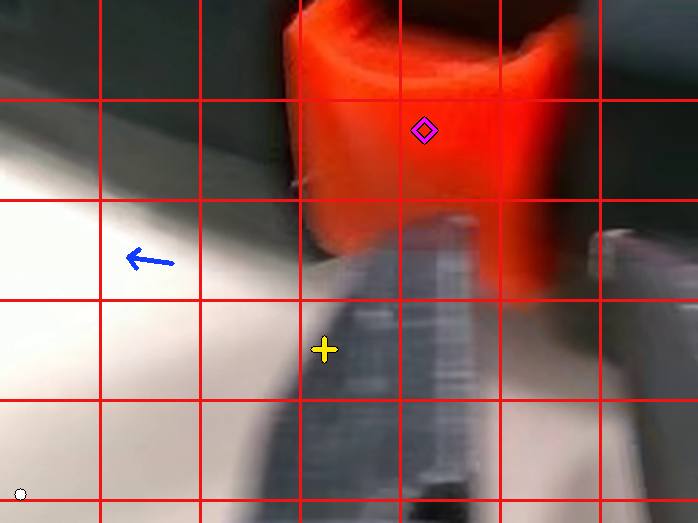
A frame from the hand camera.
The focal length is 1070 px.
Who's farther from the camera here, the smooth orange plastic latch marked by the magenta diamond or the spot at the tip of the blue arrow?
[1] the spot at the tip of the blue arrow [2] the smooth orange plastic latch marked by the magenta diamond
1
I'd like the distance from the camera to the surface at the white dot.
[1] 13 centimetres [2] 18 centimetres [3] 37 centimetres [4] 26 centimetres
1
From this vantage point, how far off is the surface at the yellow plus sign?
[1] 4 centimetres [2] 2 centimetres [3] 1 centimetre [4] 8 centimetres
4
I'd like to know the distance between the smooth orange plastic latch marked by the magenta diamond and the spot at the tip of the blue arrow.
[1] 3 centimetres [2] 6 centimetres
2
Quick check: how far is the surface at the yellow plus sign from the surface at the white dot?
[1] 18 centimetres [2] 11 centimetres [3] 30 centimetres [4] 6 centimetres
4
